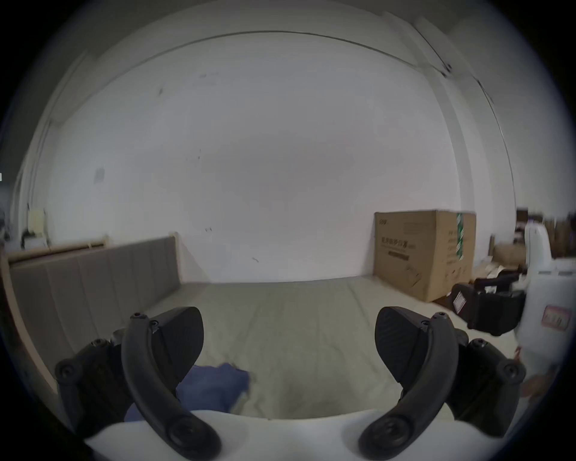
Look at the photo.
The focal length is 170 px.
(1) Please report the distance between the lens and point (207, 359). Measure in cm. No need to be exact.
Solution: 40 cm.
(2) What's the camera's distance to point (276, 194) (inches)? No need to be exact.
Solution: 45 in.
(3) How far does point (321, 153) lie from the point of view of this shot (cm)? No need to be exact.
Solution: 115 cm.
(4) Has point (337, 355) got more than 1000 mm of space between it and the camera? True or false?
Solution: False.
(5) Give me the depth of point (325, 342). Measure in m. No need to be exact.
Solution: 0.52 m.
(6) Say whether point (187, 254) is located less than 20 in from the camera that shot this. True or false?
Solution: False.
